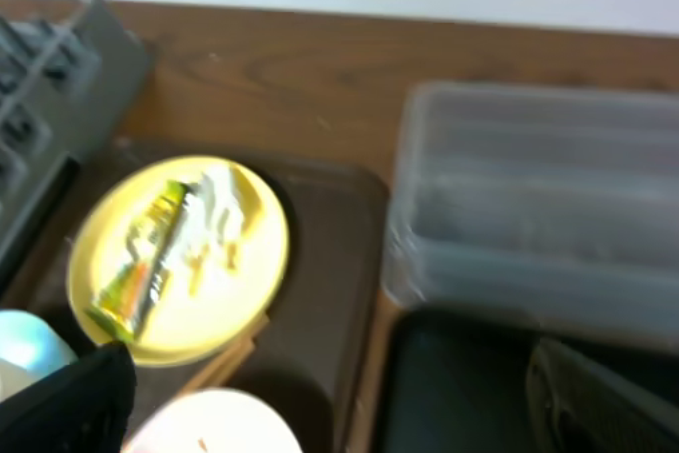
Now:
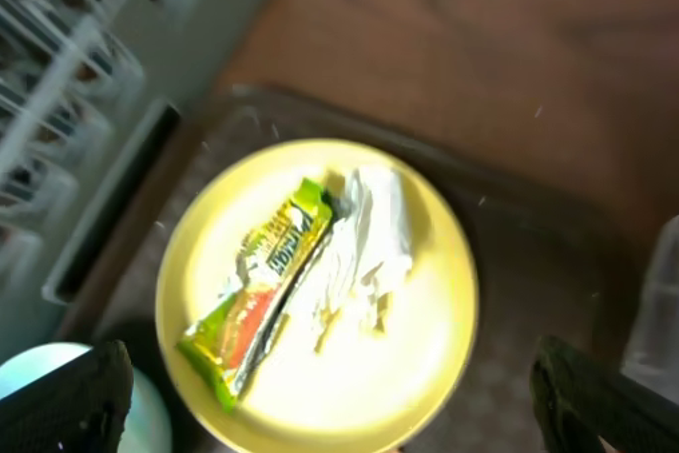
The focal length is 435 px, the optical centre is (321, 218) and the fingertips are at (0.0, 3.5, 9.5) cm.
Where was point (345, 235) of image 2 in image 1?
[197, 206]
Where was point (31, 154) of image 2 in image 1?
out of view
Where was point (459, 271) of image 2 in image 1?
[276, 219]
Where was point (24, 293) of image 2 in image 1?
out of view
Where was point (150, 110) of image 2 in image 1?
[58, 158]
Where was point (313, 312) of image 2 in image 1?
[182, 260]
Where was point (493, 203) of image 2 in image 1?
[297, 179]
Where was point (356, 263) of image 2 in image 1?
[207, 224]
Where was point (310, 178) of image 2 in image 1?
[173, 179]
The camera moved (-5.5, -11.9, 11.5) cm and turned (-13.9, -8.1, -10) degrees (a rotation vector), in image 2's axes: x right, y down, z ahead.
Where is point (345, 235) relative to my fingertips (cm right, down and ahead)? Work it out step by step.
Match in image 1: (197, 206)
Lens distortion: small
Corrected for the turn = (197, 206) rotated by (13.9, 8.1, 10) degrees = (271, 83)
Parallax in y = 83 - 235 = -152 px
Pixels from centre = 83 - 218 = -135 px
Depth = (focal length × move down - pixels from centre × move ahead) / parallax = (435 × (-11.9) - (-135) × 11.5) / (-152) = (-5176.5 - (-1552.5)) / (-152) = -3624 / (-152) = 23.8 cm
Right of the camera = (x - centre x) × depth / focal length = (345 - 321) × 23.8 / 435 = 1.3 cm
Down from the camera = (y - centre y) × depth / focal length = (235 - 218) × 23.8 / 435 = 0.9 cm
From the fingertips = (right, down, depth) - fingertips = (1.3, 0.9, 23.8) - (0.0, 3.5, 9.5) = (1.3, -2.6, 14.3) cm
Between the fingers? no
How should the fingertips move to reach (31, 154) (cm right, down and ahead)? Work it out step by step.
Match in image 1: out of view, so can't triangulate
Depth ≈ 22.9 cm
Right of the camera ≈ -15.5 cm
Down from the camera ≈ -3.4 cm
From the fingertips = (right, down, depth) - fingertips = (-15.5, -3.4, 22.9) - (0.0, 3.5, 9.5) = (-15.5, -6.9, 13.4) cm
Between the fingers? no
